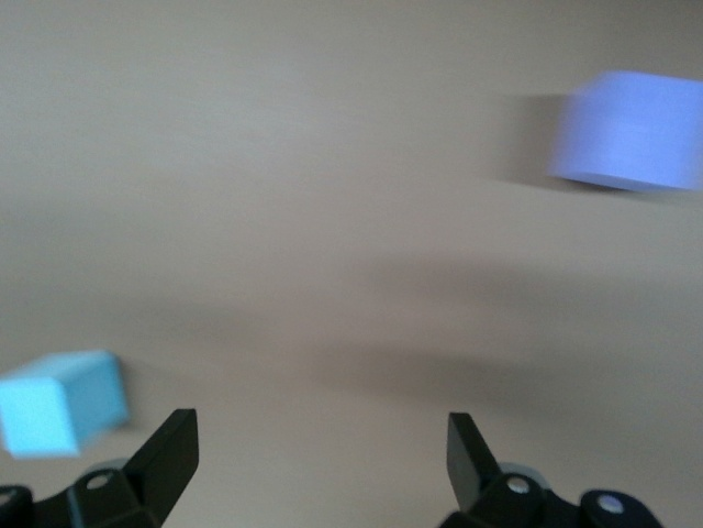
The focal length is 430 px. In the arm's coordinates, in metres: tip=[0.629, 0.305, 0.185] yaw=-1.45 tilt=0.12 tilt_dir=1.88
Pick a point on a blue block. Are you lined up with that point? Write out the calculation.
Blue block: pixel (59, 400)
Spot straight below the gripper: (365, 307)
Gap right in the image ≈ -0.232 m
Gap up in the image ≈ -0.066 m
Image right, in the arm's axes = (cos(yaw), sin(yaw)) = (cos(-1.45), sin(-1.45)) = (0.121, -0.993)
Image up, in the arm's axes = (-sin(yaw), cos(yaw)) = (0.993, 0.121)
Move = gap right × image right + gap up × image up = -0.232 × (0.121, -0.993) + (-0.066) × (0.993, 0.121) = (-0.094, 0.222) m
Goal = tip + move = (0.629, 0.305) + (-0.094, 0.222) = (0.535, 0.527) m
Length of the move = √((-0.094)² + 0.222²) = 0.241 m
Lined up (within 0.02 m)? 0.241 ≥ 0.02, so no
